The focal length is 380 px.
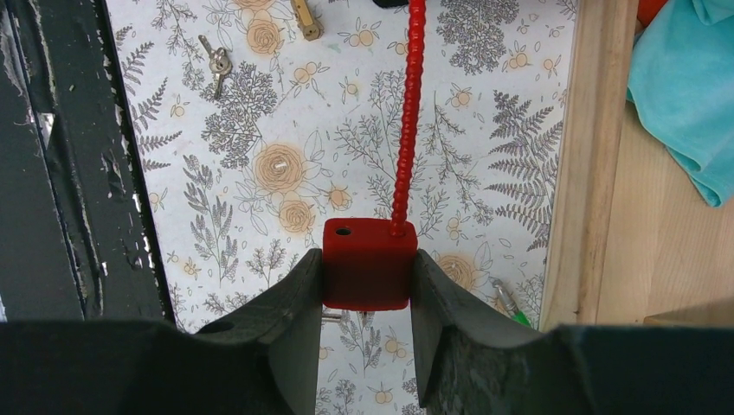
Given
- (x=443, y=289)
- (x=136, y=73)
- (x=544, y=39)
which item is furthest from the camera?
(x=544, y=39)

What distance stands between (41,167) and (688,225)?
544 millimetres

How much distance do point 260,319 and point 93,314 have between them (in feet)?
1.005

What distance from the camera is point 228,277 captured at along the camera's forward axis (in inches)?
12.20

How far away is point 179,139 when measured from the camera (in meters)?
0.299

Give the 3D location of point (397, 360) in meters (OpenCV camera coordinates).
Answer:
(0.024, 0.129, 0.326)

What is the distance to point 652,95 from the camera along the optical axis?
0.966 feet

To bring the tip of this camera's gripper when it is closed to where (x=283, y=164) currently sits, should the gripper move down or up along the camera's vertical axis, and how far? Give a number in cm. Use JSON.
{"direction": "up", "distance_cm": 5.7}

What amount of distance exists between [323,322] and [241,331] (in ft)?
0.854

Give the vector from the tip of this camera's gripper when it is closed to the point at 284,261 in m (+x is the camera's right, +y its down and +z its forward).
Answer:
(-0.071, 0.023, 0.163)

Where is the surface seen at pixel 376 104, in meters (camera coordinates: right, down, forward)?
(0.005, -0.089, 0.308)

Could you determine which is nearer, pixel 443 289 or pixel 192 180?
pixel 443 289

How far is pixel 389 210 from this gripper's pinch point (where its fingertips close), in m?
0.168

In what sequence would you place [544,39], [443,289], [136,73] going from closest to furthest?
[443,289] < [136,73] < [544,39]

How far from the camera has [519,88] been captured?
0.316 m

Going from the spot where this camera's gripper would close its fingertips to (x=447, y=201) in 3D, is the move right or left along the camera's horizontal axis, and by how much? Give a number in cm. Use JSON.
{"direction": "right", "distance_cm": 6.6}

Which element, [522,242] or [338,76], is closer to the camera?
[338,76]

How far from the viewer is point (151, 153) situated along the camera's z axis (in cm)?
29.8

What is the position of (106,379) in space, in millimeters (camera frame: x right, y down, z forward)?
(-22, 14, 31)

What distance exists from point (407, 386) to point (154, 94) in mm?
323

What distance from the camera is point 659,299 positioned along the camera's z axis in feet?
1.094

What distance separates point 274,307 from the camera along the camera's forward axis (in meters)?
0.087

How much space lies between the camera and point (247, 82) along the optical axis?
30.0 cm

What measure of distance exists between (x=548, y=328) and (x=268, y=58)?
32.4cm

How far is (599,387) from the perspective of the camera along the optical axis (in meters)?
0.031

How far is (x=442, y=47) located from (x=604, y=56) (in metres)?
0.120
